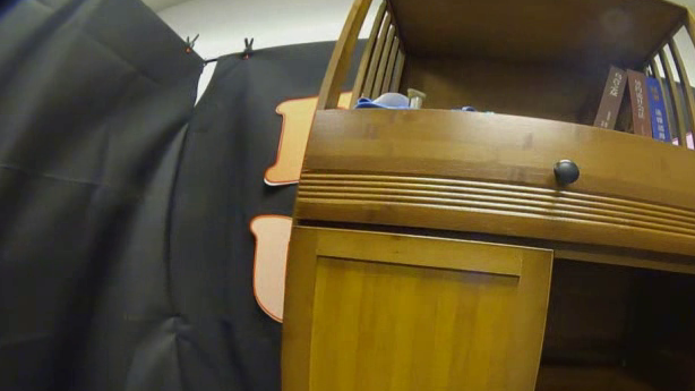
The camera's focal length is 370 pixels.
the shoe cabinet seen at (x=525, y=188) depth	13.2 in
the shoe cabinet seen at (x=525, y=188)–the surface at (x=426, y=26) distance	23.9 in
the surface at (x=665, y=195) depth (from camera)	11.2 in
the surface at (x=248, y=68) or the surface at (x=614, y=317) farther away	The surface at (x=248, y=68)
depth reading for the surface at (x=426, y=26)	29.6 in
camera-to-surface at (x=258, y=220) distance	38.9 in
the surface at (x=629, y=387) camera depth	13.4 in
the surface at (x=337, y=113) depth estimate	17.1 in
